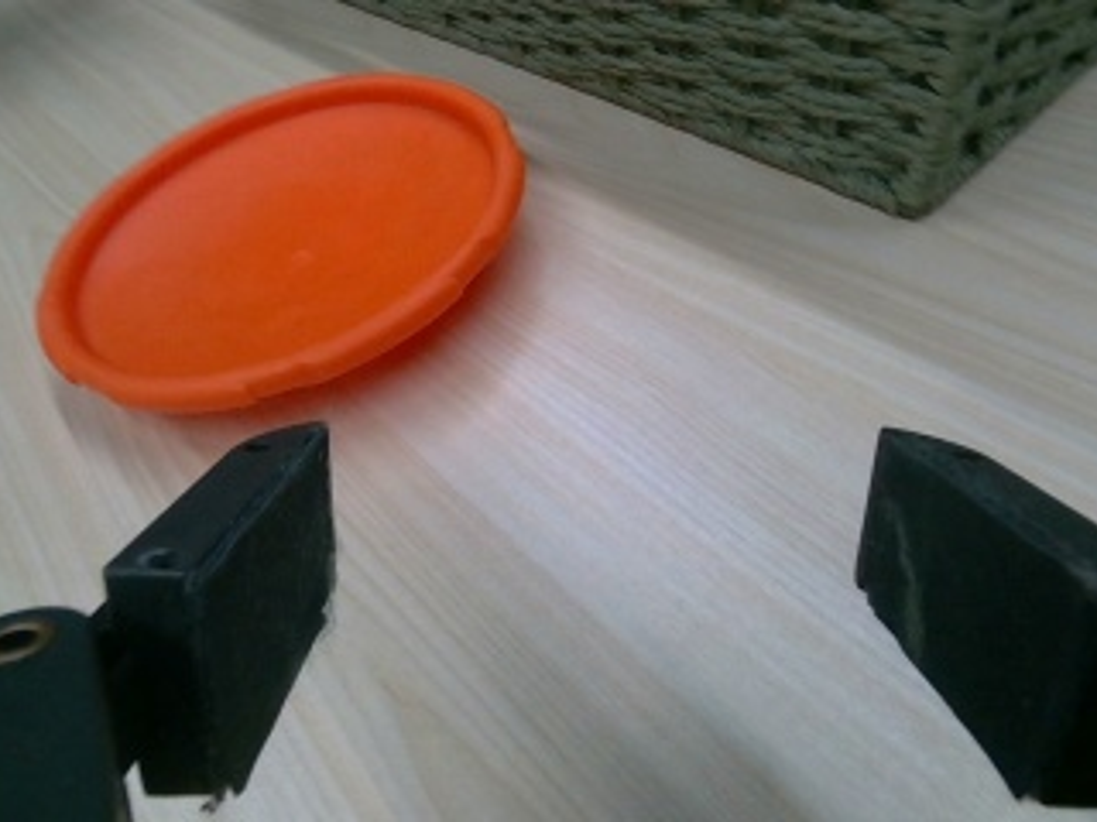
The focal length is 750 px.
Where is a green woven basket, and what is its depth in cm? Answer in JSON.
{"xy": [869, 94], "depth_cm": 19.2}
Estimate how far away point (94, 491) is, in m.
0.197
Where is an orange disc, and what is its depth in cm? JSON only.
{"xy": [296, 234], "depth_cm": 24.2}
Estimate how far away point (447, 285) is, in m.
0.185
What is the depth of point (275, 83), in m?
0.326
